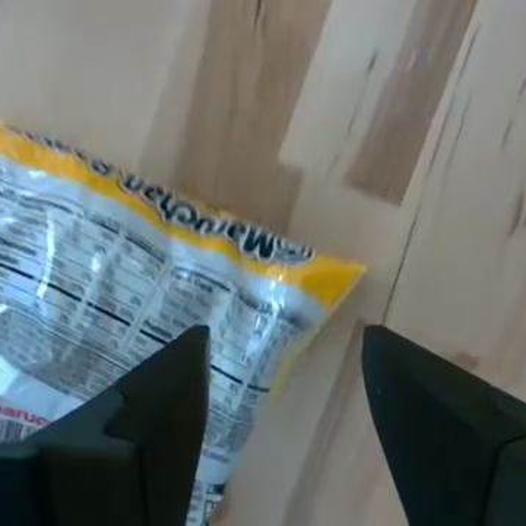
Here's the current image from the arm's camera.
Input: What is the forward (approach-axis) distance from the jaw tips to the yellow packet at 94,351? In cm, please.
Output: Around 1.6 cm.
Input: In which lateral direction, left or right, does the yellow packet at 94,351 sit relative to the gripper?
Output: Left.
